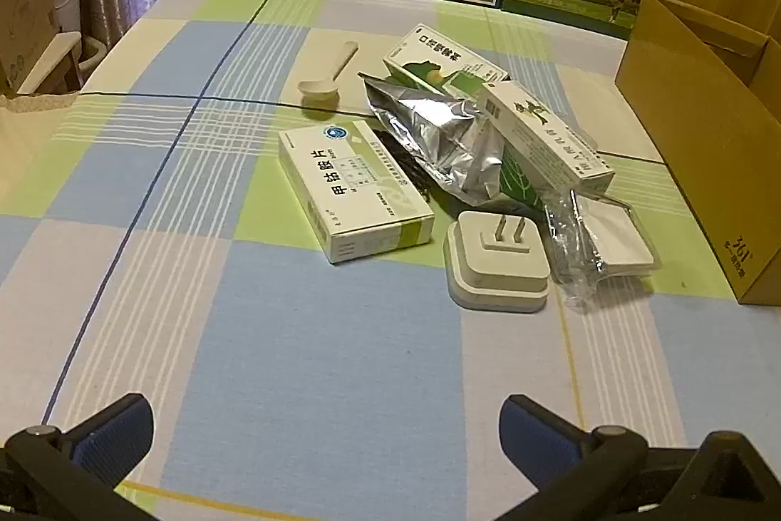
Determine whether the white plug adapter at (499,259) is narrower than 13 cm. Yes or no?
Yes
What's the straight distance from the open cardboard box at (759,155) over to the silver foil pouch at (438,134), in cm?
26.6 cm
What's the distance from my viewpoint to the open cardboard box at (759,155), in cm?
30.6 cm
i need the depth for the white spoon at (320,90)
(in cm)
44.6 cm
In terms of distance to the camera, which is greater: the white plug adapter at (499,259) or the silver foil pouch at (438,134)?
The silver foil pouch
